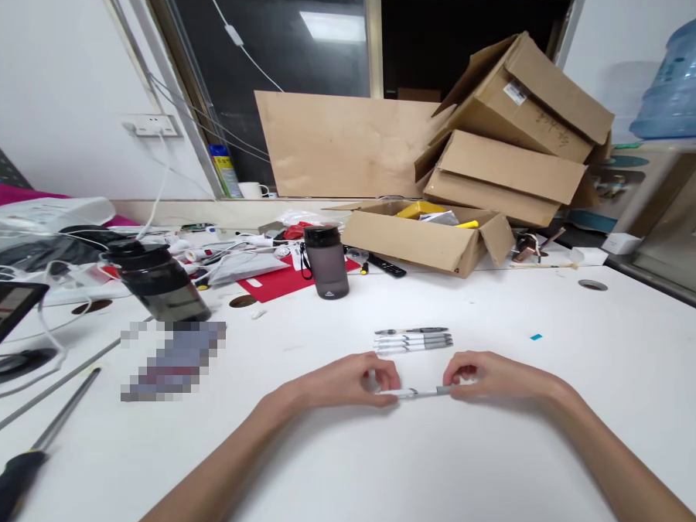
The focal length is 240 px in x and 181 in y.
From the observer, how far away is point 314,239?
50.9cm

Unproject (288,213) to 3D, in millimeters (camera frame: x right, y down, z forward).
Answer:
(-227, -260, 1083)

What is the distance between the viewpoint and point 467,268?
1.990 ft

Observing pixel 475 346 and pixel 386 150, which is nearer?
pixel 475 346

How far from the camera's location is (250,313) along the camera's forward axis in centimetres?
59.2

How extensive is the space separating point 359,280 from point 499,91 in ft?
2.59

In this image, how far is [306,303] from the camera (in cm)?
60.6

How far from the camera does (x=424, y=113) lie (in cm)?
94.0

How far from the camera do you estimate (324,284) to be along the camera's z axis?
59.3cm

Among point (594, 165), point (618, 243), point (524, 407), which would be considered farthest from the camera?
point (594, 165)

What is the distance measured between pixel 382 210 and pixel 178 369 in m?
0.72

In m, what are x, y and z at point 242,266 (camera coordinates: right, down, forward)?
(-0.264, 0.020, 0.735)

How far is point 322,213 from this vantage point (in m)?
1.10

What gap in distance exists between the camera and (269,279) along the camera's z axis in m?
0.74

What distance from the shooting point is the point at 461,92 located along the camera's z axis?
717mm

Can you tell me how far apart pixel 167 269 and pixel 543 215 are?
3.253 ft

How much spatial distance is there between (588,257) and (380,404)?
814mm

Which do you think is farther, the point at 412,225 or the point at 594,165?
the point at 594,165

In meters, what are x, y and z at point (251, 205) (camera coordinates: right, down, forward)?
(-0.421, -0.339, 1.257)

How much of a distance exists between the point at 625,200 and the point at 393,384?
44.01 inches

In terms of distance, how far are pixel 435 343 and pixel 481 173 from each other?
0.68 meters

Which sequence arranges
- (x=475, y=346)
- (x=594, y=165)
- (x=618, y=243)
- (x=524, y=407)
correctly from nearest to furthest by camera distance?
(x=524, y=407) → (x=475, y=346) → (x=618, y=243) → (x=594, y=165)

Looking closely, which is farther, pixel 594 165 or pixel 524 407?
pixel 594 165
